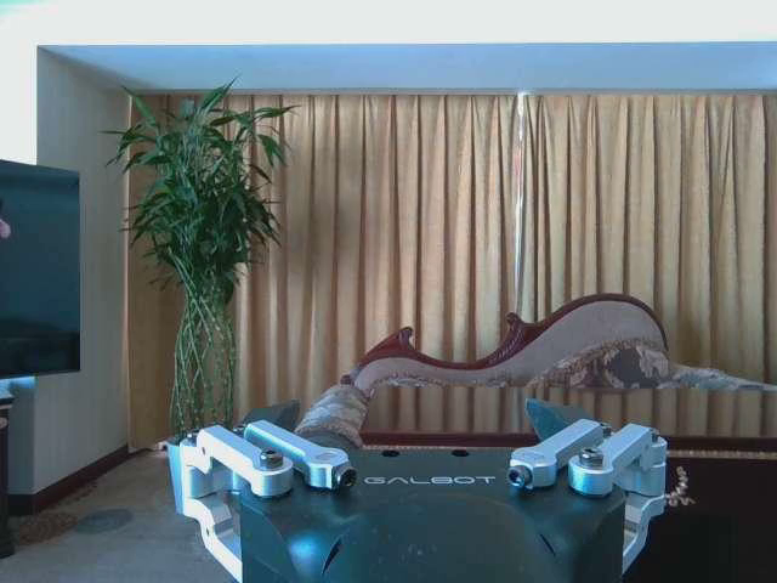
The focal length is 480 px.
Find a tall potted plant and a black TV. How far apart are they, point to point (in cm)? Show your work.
Tall potted plant: at (203, 218), depth: about 227.9 cm
Black TV: at (39, 194), depth: about 213.3 cm
Offset across the image: about 69.1 cm
Depth offset = 227.9 - 213.3 = 14.6 cm
Total distance = sqrt(offset across the image^2 + depth offset^2) = sqrt(69.1^2 + 14.6^2) = 70.6 cm
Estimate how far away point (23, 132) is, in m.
2.314
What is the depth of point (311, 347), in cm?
311.6
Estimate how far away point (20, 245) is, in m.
2.067
